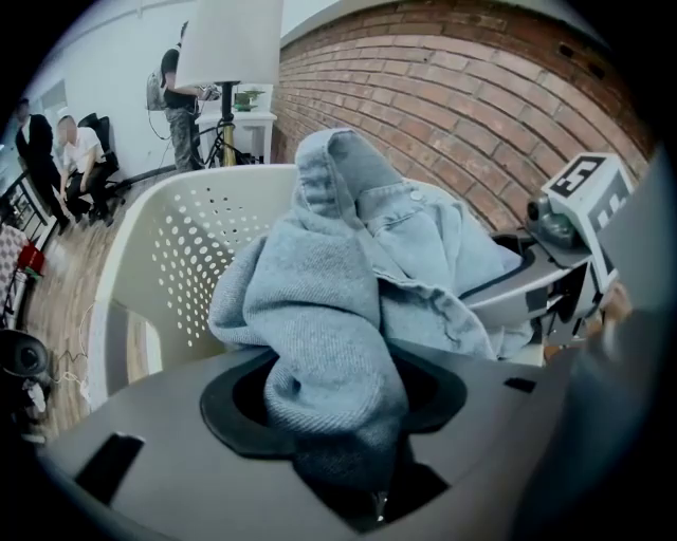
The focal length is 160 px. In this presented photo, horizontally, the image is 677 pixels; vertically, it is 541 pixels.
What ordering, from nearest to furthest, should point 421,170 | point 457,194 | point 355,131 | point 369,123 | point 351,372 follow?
point 351,372, point 457,194, point 421,170, point 369,123, point 355,131

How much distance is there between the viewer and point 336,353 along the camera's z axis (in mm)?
66

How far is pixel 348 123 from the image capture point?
0.552 m

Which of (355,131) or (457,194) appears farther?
(355,131)

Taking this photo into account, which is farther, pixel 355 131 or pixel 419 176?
pixel 355 131

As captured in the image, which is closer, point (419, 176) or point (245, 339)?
point (245, 339)

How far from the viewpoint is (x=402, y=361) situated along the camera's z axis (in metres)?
0.075

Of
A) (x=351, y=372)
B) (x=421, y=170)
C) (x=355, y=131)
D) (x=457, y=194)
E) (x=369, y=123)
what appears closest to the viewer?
(x=351, y=372)

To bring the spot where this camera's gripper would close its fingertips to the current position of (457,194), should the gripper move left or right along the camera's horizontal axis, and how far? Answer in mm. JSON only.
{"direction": "right", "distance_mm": 301}

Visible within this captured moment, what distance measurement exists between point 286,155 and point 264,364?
1.626 m

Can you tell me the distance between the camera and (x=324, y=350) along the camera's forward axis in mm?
67

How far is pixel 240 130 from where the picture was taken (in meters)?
1.436

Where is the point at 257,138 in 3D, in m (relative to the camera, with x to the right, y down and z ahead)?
(-1.040, -1.688, 1.632)

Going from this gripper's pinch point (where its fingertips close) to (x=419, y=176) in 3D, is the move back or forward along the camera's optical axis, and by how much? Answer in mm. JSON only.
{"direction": "forward", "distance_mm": 293}

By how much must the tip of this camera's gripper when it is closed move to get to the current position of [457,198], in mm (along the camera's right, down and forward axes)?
(302, -231, 225)

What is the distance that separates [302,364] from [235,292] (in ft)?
0.194

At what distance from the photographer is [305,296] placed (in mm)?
79

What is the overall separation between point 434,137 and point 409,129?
9.0cm

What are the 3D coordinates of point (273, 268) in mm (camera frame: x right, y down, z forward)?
(-35, 1, 85)

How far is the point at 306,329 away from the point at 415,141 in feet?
1.834

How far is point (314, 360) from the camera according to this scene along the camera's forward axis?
65 mm

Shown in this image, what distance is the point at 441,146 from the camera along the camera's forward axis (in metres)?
0.318

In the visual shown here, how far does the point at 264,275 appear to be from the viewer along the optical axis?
0.276 ft

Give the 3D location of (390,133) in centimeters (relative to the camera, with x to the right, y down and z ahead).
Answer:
(17.9, -44.4, 42.4)

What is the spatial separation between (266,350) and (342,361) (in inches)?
1.73

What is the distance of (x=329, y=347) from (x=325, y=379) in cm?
1.5

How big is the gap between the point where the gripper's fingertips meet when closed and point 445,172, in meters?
0.470
